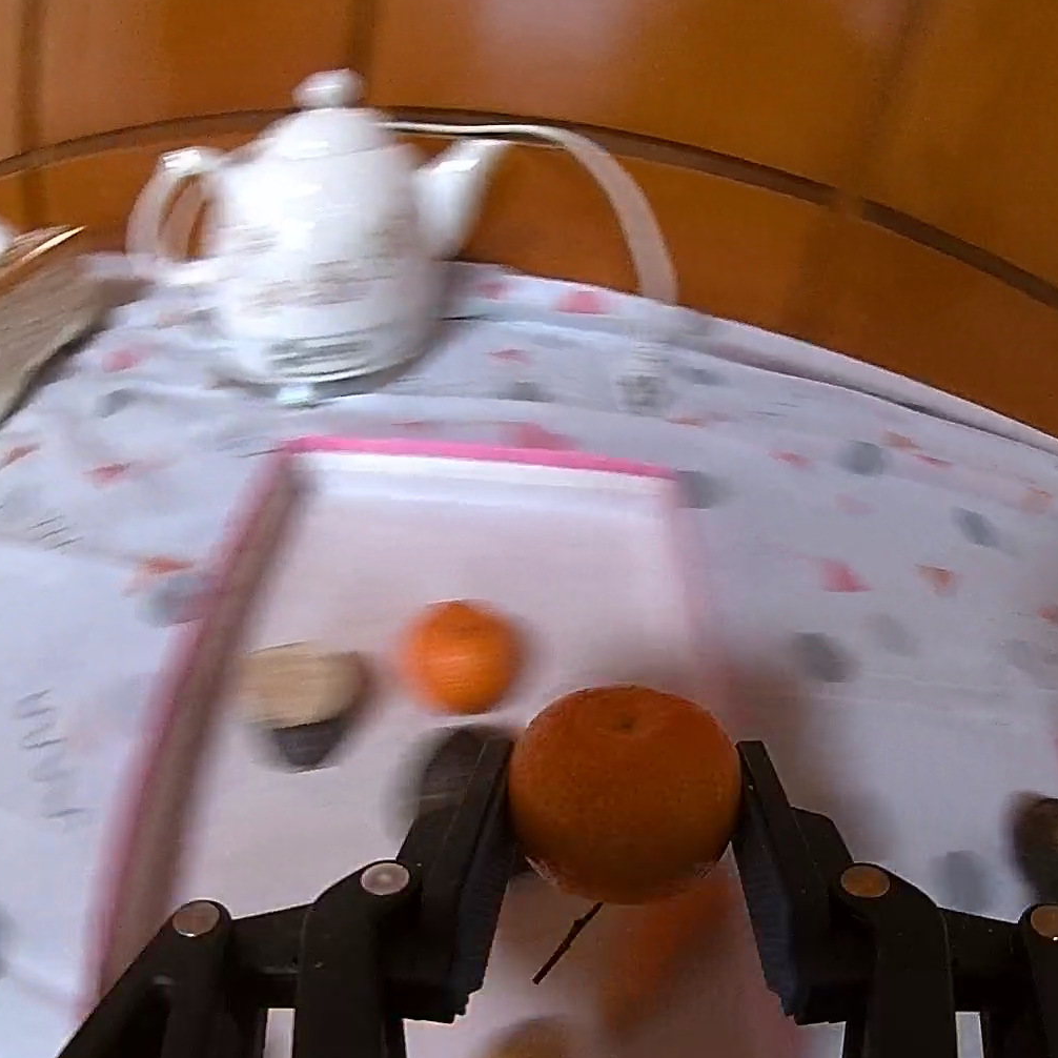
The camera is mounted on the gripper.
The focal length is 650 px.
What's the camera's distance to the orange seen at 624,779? 9.7 cm
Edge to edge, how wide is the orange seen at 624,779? 3.7 cm
